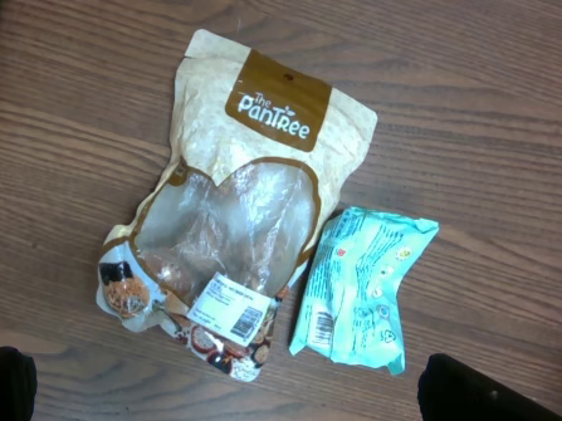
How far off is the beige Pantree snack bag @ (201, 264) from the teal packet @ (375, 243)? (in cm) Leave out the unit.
12.2
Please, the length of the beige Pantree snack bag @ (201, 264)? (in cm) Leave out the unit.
21.2
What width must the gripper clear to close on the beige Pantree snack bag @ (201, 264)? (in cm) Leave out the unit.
11.9
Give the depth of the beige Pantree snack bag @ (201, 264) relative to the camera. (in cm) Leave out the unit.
27.6
